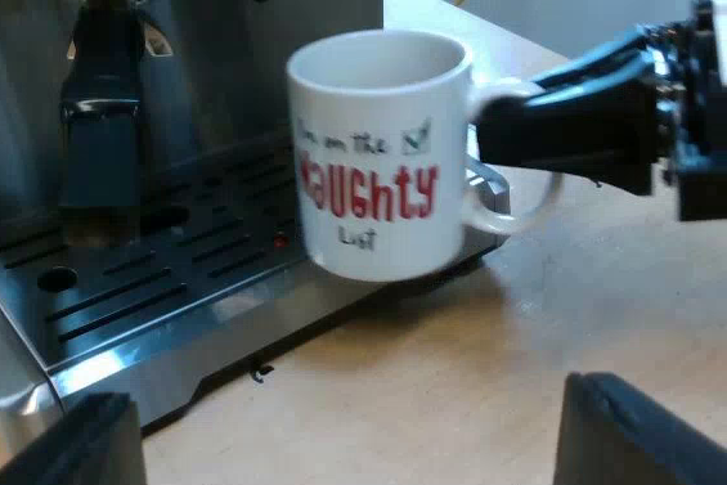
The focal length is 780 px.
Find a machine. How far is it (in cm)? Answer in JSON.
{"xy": [200, 67], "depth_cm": 43.7}
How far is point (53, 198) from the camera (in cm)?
41.9
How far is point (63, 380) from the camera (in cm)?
33.8
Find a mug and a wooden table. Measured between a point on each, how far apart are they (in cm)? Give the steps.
Mug: pixel (380, 157), depth: about 32.5 cm
Wooden table: pixel (444, 414), depth: about 40.7 cm
Difference in the image plane: about 12.9 cm
Depth difference = 40.7 - 32.5 = 8.2 cm
Total distance = sqrt(difference in the image plane^2 + depth difference^2) = sqrt(12.9^2 + 8.2^2) = 15.3 cm
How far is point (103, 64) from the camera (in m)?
0.259
